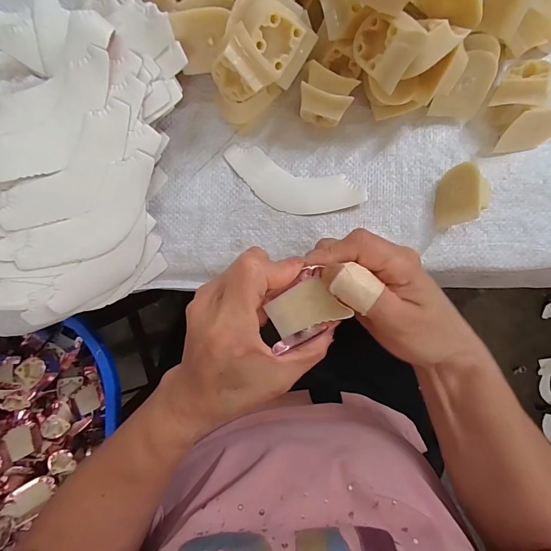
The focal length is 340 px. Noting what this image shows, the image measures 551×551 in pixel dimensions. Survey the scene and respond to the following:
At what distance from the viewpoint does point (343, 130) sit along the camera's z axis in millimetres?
281

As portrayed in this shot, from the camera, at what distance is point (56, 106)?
0.754 ft

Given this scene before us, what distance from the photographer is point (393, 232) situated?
28.2 cm

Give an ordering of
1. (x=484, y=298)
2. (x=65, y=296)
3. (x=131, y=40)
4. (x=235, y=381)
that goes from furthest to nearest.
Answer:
(x=484, y=298), (x=65, y=296), (x=131, y=40), (x=235, y=381)

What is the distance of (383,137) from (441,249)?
0.341 ft

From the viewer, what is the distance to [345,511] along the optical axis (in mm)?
230

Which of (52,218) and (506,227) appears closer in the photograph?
(52,218)

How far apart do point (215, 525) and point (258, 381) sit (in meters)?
0.117

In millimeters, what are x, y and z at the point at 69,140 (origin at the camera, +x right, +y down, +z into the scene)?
(-139, -91, 232)

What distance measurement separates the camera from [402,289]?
19.4 centimetres

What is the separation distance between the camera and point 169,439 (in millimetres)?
210

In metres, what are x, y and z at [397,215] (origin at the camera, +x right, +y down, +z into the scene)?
(0.101, -0.049, 0.282)

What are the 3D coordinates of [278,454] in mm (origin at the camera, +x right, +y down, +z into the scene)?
(3, 135, 257)

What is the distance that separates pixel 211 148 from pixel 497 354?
1059 mm

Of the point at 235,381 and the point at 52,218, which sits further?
the point at 52,218

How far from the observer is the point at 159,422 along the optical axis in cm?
21.3

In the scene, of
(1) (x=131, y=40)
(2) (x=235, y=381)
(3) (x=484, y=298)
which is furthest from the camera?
(3) (x=484, y=298)

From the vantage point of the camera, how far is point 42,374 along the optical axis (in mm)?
402

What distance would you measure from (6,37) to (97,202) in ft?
0.402

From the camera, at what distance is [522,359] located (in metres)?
1.004

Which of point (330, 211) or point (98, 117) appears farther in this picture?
point (330, 211)

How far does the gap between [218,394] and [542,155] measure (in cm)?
31.5

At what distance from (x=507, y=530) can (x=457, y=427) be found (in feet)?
0.262
